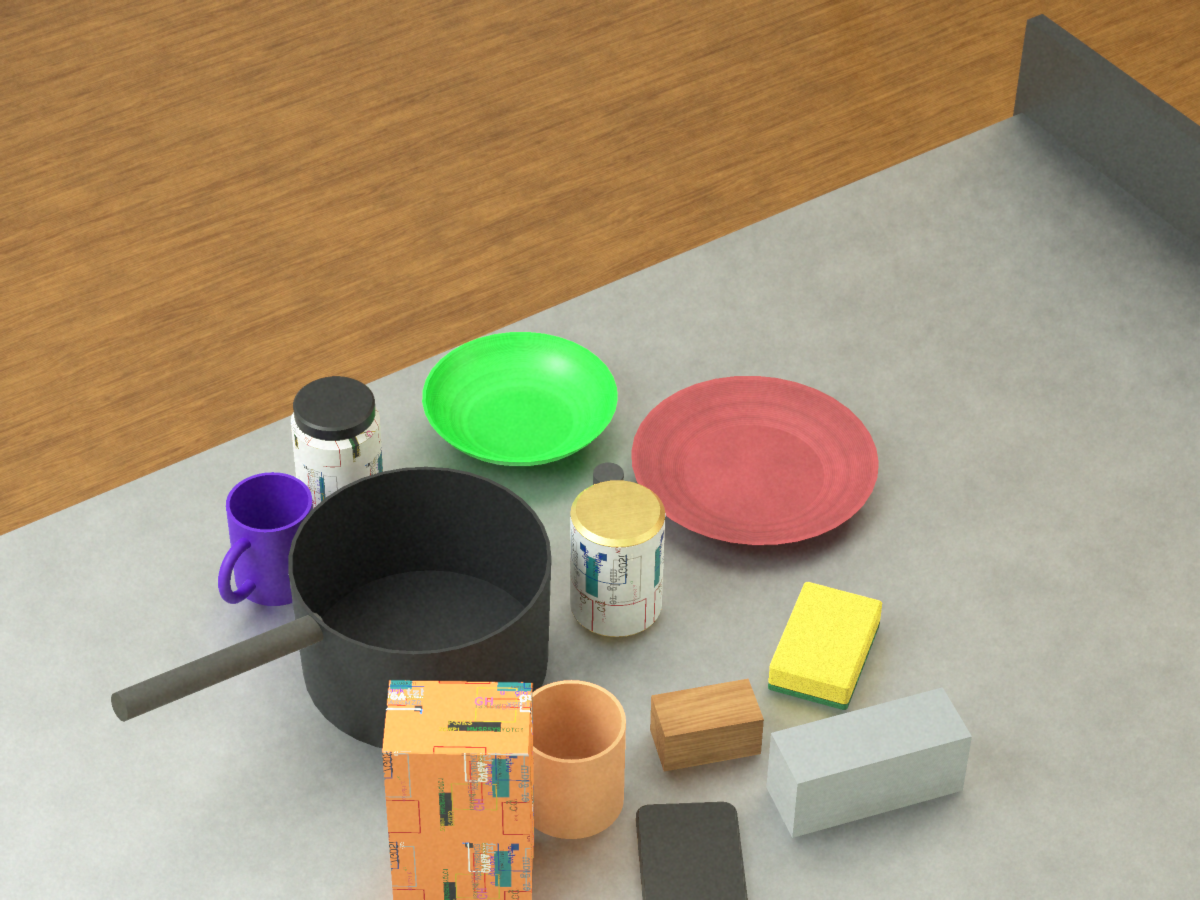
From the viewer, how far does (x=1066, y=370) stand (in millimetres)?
2287

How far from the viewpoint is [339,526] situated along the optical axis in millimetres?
2020

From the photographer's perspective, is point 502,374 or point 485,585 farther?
point 502,374

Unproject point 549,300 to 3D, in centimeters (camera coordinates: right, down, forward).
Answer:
(-7.1, -21.1, 361.2)

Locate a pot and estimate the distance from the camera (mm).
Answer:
(396, 594), 2072 mm

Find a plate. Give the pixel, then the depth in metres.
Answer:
(755, 460), 2.192 metres

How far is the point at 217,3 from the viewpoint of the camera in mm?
4154

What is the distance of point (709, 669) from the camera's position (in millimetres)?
2021

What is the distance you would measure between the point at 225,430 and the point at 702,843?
165.8cm

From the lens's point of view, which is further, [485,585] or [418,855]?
[485,585]

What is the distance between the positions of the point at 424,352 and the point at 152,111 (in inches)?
28.20

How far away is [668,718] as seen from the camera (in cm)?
193.0

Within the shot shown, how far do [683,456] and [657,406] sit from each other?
0.053 meters

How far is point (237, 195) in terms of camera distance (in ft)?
12.407

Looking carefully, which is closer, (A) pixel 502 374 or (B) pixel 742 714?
(B) pixel 742 714

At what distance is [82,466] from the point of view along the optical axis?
3.353 m

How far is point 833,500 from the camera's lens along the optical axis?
84.55 inches

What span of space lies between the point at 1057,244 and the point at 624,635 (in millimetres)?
657

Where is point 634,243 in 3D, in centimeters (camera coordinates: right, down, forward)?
(5.0, -29.9, 370.8)
